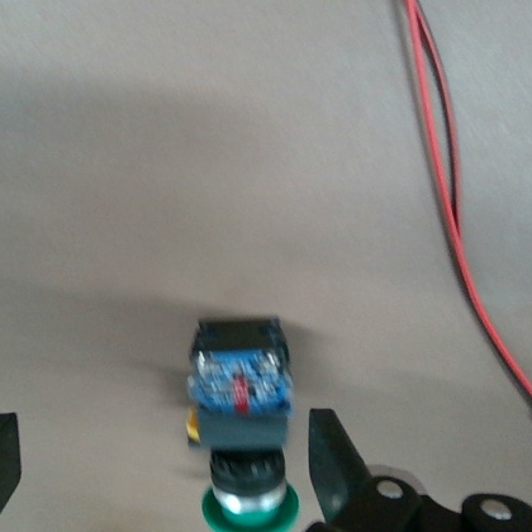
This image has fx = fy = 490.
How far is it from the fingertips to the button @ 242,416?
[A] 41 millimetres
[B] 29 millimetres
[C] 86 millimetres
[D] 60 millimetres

B

